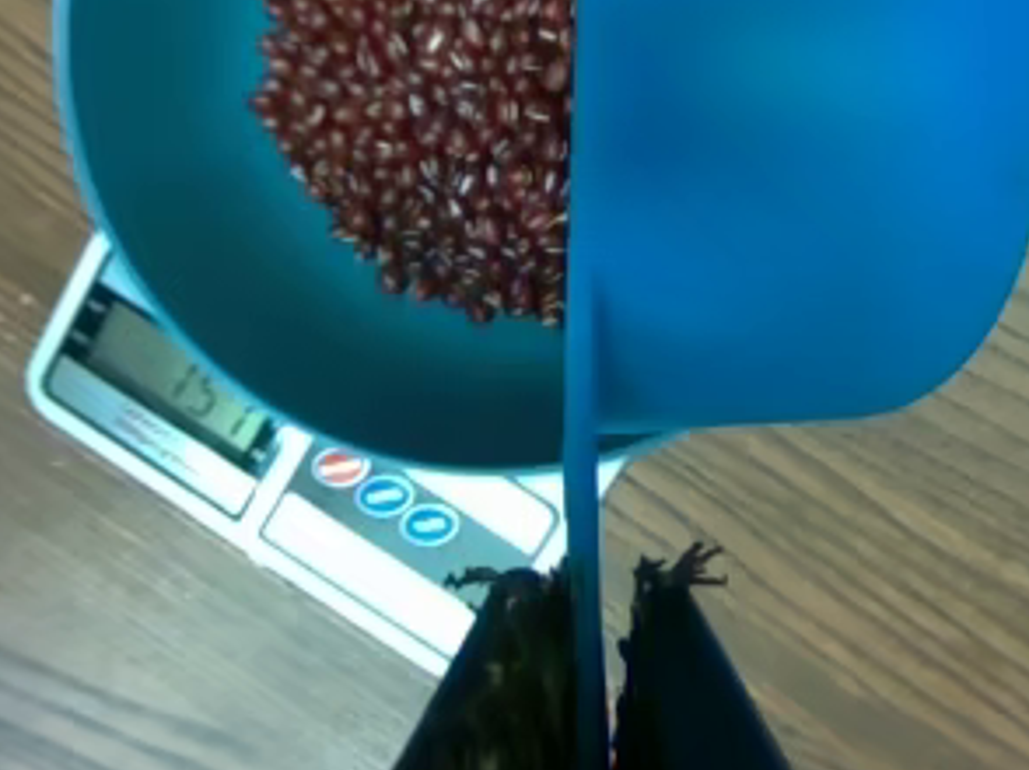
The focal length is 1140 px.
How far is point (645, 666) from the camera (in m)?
0.075
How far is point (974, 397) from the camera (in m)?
0.311
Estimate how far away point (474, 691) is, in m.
0.070
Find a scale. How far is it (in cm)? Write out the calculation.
Pixel: (358, 523)
Edge pixels: (43, 337), (477, 565)
Span in pixels = sqrt((477 - 43)^2 + (565 - 337)^2) = 490 px
Actual span ≈ 13.5 cm
Depth = focal length * actual span / span in pixels = 1140 * 13.5 / 490 = 31.4 cm
